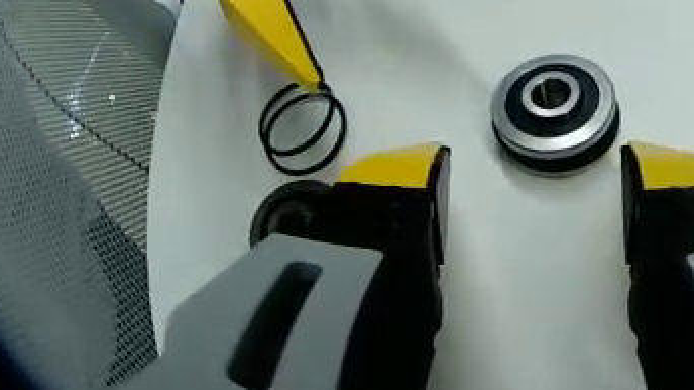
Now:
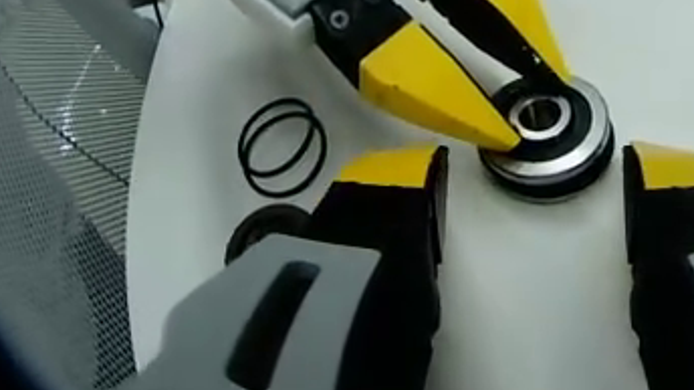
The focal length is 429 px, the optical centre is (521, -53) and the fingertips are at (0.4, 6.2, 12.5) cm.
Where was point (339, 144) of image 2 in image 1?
[358, 123]
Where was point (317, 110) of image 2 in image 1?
[336, 91]
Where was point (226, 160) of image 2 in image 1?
[247, 140]
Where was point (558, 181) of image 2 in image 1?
[567, 155]
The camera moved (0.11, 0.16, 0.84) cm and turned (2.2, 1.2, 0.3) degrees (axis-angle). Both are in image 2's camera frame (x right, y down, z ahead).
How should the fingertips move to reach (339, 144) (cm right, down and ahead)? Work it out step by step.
Match in image 1: (358, 123)
Lens distortion: too large to triangulate
Estimated depth: about 14.5 cm
Right of the camera: about -7.1 cm
Down from the camera: about 7.7 cm
From the fingertips = (right, down, depth) - fingertips = (-7.1, 7.7, 14.5) - (0.4, 6.2, 12.5) = (-7.5, 1.5, 2.0) cm
Between the fingers? no
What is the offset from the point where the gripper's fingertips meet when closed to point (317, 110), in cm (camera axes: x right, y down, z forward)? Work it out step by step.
Match in image 1: (336, 91)
Lens distortion: too large to triangulate
Estimated depth: about 16.3 cm
Right of the camera: about -8.9 cm
Down from the camera: about 7.1 cm
From the fingertips = (right, down, depth) - fingertips = (-8.9, 7.1, 16.3) - (0.4, 6.2, 12.5) = (-9.3, 0.9, 3.8) cm
Between the fingers? no
